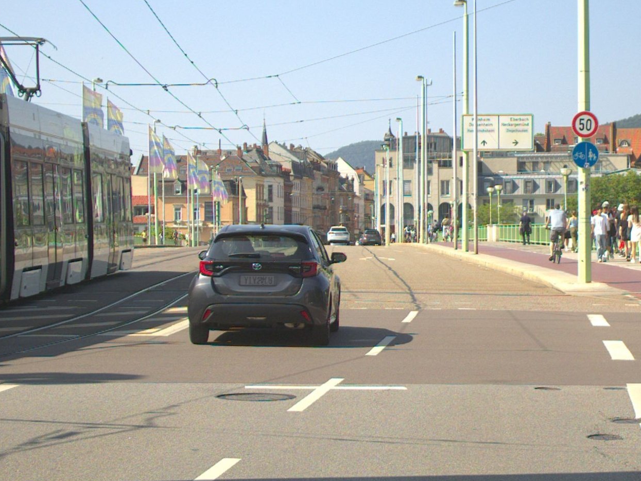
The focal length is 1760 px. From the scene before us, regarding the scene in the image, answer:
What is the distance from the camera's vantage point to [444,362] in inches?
754

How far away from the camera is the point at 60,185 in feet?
108

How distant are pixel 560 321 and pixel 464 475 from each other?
1603 centimetres

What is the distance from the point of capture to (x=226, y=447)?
11.9 m

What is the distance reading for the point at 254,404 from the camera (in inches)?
582

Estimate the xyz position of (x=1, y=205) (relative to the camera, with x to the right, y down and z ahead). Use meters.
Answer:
(-4.94, -0.54, 27.43)

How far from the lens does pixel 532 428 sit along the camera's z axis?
1336cm

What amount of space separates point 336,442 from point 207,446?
886mm

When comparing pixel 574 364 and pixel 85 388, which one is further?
pixel 574 364

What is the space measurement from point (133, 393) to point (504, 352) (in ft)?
20.3

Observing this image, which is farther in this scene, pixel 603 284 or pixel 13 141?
pixel 603 284

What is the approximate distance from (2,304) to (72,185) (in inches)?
185

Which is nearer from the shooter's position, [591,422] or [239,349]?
[591,422]

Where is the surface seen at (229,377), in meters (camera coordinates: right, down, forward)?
(-0.89, 1.33, 17.20)

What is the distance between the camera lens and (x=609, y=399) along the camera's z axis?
1538 centimetres

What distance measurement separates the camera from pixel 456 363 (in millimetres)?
19191

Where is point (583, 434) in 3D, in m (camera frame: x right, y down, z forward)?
(1.94, 1.43, 12.98)

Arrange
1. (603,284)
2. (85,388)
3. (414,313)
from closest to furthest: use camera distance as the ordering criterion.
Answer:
(85,388), (414,313), (603,284)

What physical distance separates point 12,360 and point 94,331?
4618mm

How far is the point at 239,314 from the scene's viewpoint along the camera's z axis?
20.8m

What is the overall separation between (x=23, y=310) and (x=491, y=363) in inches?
442

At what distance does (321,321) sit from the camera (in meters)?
20.9

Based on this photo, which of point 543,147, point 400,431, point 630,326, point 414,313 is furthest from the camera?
point 543,147
